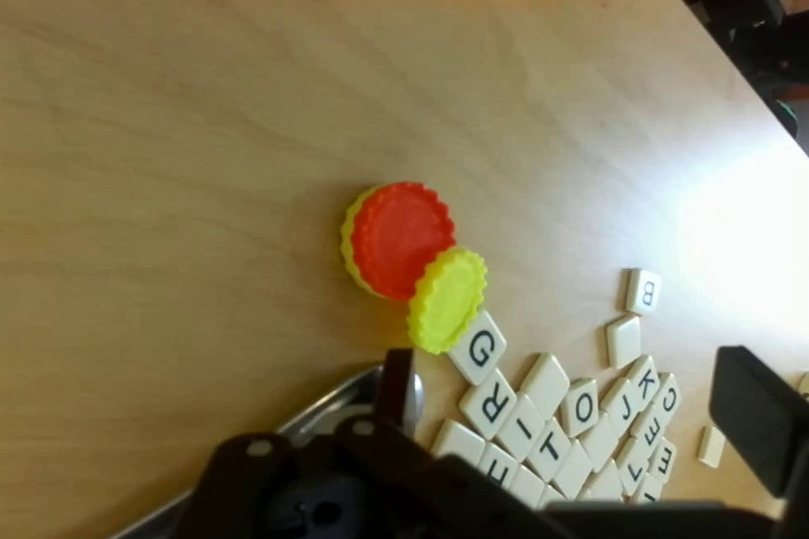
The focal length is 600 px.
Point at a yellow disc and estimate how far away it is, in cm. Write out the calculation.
Position in the image: (450, 286)
Edge pixels: (421, 348), (470, 251)
Span in pixels = √((470 − 421)² + (348 − 251)²) = 109 px
Physical span ≈ 3.0 cm
Distance from the camera = focal length × physical span ÷ span in pixels = 600 × 3.0 ÷ 109 = 16.5 cm
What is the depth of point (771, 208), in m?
0.34
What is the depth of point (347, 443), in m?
0.11
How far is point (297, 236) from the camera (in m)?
0.15
